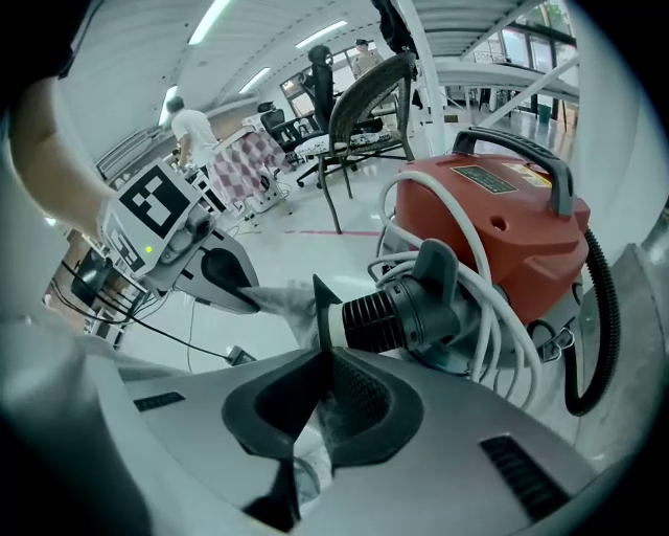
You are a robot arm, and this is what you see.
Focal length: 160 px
**Question:** How far is the black ribbed connector at pixel 402,309 from where the picture was taken? Answer in a sentence.
**Answer:** Seen from the camera, the black ribbed connector at pixel 402,309 lies at a depth of 10.8cm.

**Question:** How far off is the point at 429,183 from the black ribbed connector at pixel 402,309? Answer in a sentence.
**Answer:** The estimated distance from the point at 429,183 to the black ribbed connector at pixel 402,309 is 9.7cm.

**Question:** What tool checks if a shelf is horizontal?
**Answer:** A spirit level

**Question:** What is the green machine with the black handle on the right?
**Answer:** The machine with the black handle is red, not green, and its exact purpose isn't clear.

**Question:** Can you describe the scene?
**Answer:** A gripper is in the foreground of a bright indoor workspace, with another device carrying a black-and-white marker to the left. A red machine with a black handle, a pale coiled cable and a black ribbed hose stands on the right. Chairs, a checked cloth and people are in the background.

**Question:** Could you figure out which of the point at 262,135 and the point at 251,238 is farther away? Answer in a sentence.
**Answer:** As for the point at 262,135 and the point at 251,238, the farther away is the point at 251,238.

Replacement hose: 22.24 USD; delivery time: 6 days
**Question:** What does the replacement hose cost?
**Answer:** 22.24 USD

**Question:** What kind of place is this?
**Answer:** It looks like an indoor workshop or lab with a pale, shiny floor and ceiling strip lights.

